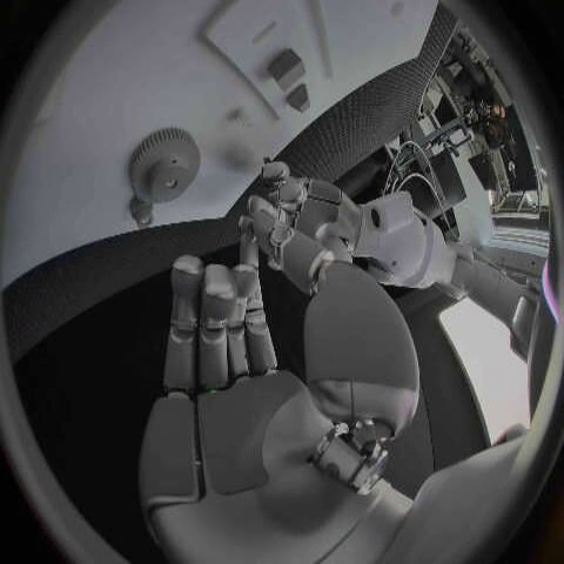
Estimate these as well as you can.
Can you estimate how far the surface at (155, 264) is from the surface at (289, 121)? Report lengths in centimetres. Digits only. 28.4
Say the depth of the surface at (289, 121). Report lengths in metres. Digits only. 0.150
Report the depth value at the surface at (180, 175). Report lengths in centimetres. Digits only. 10.2
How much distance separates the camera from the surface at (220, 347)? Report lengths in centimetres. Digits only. 8.9
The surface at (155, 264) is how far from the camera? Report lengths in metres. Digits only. 0.237
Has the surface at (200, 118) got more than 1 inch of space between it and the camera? yes
